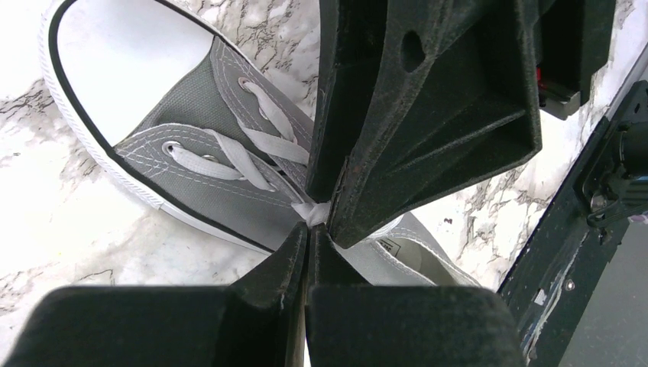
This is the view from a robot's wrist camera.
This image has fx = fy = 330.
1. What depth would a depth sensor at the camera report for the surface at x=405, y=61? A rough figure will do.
Roughly 8 cm.
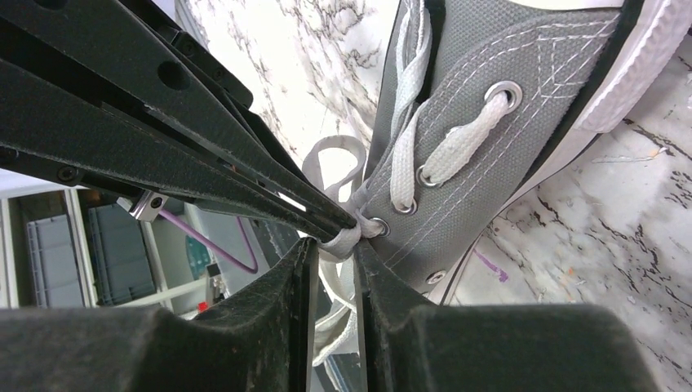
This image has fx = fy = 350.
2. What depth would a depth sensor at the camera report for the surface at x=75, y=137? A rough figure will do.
Roughly 10 cm.
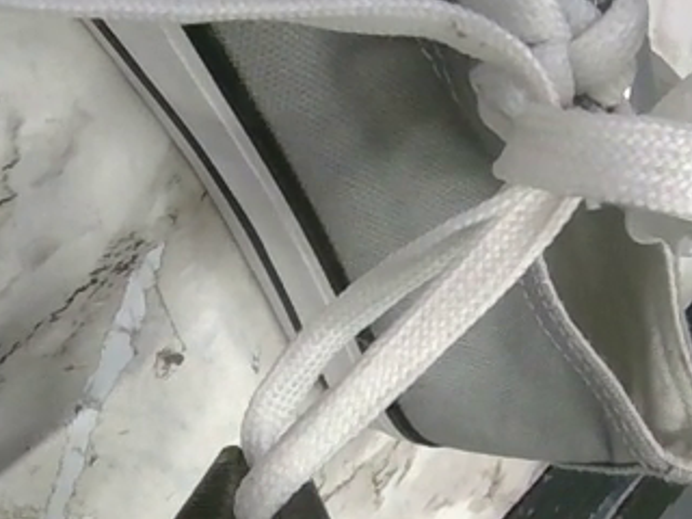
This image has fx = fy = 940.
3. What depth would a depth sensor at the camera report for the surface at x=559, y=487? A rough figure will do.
Roughly 35 cm.
